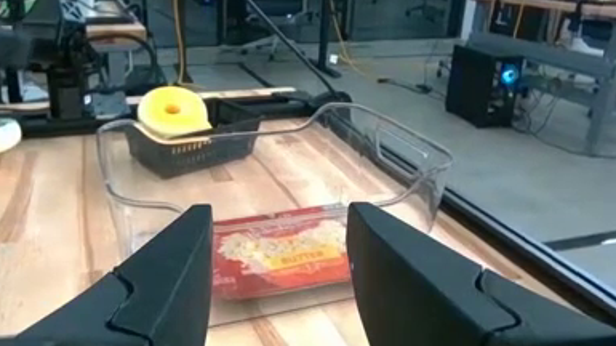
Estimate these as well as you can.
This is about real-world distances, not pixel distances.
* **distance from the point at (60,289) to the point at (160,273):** 364 mm.
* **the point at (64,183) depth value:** 556 mm.
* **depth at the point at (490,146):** 3207 mm.
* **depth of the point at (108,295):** 67 mm.
